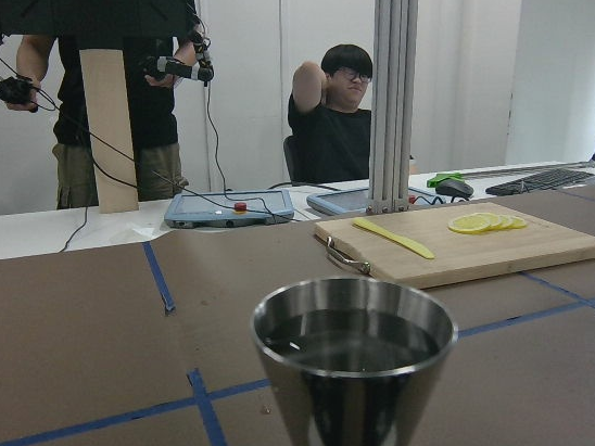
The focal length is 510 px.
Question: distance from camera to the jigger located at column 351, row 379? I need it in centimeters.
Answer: About 15.3 cm.

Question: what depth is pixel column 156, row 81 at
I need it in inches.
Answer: 57.2 in from the camera.

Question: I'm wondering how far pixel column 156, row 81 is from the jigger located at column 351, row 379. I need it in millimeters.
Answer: That's roughly 1438 mm.

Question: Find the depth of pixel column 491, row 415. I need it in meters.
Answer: I'd say 0.353 m.

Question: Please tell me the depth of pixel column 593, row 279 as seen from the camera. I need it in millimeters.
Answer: I'd say 577 mm.

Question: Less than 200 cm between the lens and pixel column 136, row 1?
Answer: yes

